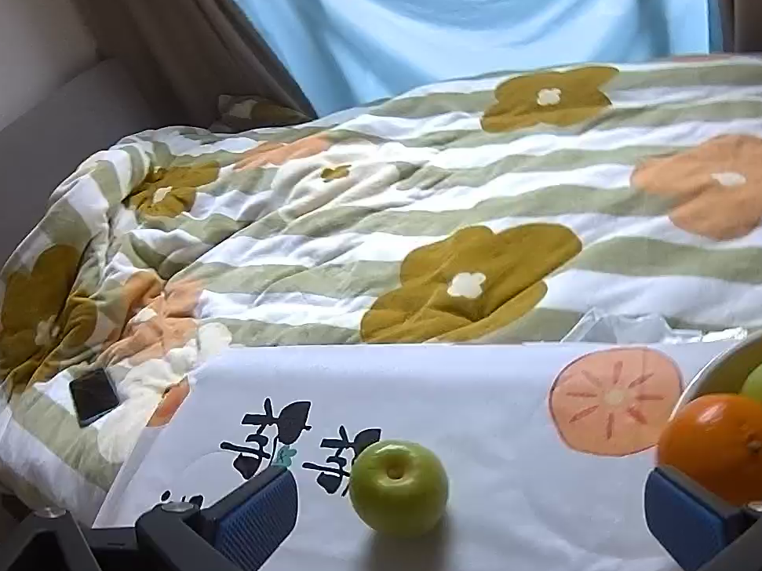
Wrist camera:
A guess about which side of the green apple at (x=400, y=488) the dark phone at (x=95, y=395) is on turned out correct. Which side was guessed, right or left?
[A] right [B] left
[B]
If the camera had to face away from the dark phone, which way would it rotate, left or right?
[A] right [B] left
[A]
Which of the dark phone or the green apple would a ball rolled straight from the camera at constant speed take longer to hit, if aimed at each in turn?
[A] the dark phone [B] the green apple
[A]
